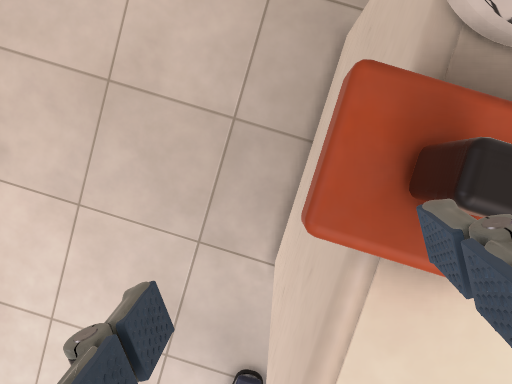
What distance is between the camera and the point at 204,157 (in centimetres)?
119.0

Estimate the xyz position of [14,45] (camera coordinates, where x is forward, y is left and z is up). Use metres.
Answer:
(1.182, 0.661, 0.401)

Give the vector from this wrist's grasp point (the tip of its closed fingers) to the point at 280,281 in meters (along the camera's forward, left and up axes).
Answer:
(0.693, -0.036, -0.143)

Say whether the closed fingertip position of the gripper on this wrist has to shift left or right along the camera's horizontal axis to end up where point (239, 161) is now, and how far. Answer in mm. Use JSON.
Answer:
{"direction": "left", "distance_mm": 58}

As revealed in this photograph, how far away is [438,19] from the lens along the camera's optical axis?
0.32 metres

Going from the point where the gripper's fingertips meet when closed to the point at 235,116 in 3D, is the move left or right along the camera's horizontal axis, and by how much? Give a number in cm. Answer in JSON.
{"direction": "left", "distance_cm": 6.8}

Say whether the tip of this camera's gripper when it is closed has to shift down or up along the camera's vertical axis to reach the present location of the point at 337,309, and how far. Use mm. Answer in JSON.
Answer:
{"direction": "down", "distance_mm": 62}

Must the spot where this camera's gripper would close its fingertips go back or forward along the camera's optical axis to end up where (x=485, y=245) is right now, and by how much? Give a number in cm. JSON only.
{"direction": "back", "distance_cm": 4.5}

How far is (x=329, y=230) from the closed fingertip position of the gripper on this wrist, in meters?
0.11

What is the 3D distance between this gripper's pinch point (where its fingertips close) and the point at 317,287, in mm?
290

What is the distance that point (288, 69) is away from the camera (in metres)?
1.14

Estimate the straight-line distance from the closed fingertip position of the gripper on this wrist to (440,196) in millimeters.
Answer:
98

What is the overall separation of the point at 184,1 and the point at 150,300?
1.12 metres

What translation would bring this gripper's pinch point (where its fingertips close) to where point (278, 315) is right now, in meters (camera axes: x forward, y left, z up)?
(0.548, -0.025, -0.169)

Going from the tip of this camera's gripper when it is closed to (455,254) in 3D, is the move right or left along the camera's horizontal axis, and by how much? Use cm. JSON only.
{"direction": "right", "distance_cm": 5.1}

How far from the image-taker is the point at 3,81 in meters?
1.20

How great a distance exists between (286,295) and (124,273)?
71.2cm

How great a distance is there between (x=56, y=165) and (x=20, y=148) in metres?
0.11

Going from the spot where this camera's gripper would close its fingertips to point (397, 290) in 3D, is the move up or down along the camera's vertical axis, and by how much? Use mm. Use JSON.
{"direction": "down", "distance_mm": 42}

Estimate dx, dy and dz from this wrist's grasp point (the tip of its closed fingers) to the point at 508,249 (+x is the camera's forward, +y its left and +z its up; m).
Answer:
(-0.049, -0.056, 0.019)
